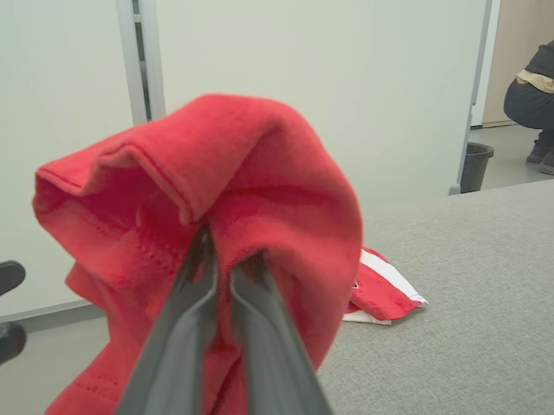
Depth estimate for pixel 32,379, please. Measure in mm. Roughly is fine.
697
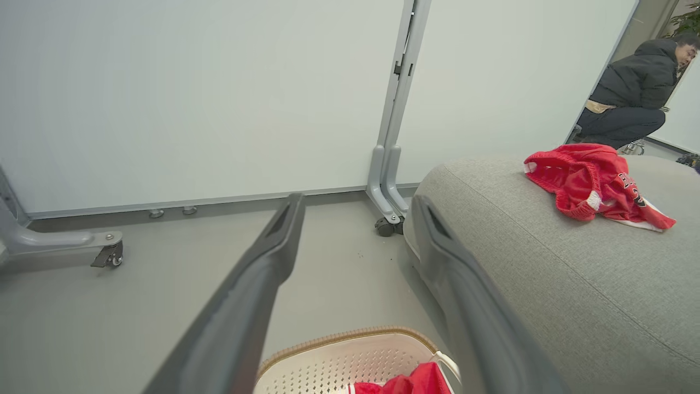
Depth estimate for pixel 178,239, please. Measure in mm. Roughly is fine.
729
